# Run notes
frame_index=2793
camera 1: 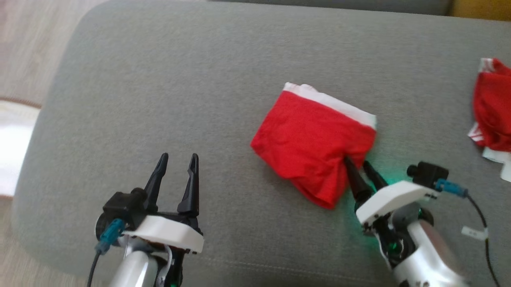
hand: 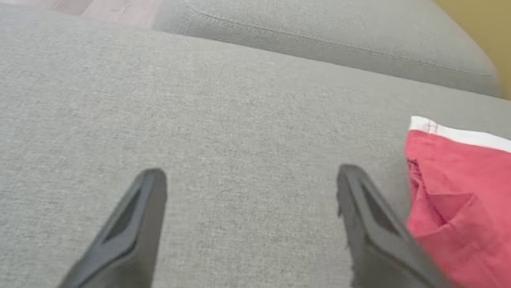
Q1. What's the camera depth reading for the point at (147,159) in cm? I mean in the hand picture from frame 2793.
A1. 26.0 cm

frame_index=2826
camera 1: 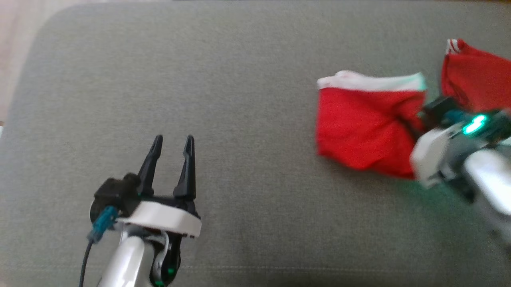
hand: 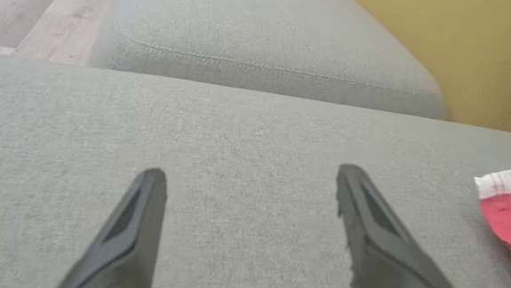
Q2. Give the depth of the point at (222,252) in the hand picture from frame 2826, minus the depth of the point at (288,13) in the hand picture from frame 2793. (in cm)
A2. -39.5 cm

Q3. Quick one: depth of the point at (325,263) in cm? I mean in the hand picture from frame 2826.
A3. 25.2 cm

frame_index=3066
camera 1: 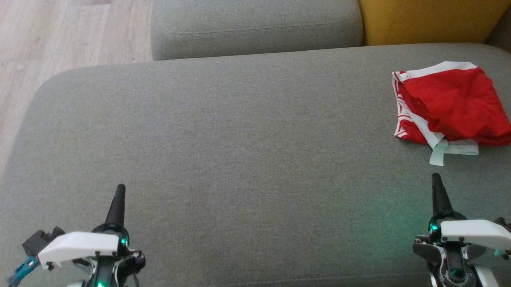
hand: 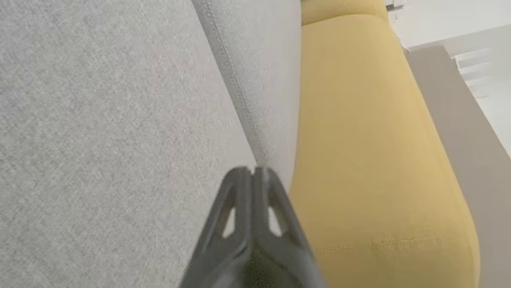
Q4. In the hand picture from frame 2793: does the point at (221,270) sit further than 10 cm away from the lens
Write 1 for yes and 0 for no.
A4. 1

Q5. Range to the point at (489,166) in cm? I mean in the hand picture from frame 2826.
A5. 41.0 cm

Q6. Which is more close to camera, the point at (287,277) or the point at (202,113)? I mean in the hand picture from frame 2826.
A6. the point at (287,277)

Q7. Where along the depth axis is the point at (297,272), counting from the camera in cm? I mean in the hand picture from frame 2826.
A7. 24.1 cm

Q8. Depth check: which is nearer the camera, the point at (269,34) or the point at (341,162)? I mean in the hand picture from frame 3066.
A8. the point at (269,34)

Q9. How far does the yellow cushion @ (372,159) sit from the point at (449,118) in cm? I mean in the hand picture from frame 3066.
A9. 70.0 cm

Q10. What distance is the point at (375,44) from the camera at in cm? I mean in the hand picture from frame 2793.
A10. 64.6 cm

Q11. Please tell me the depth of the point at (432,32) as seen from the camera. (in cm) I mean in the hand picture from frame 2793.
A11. 71.0 cm

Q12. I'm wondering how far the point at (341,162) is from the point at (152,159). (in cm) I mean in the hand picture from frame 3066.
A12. 74.9 cm

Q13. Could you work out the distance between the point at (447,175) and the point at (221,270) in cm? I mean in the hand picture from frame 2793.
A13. 13.4 cm

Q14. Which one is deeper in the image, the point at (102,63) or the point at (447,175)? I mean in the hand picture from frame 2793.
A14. the point at (102,63)

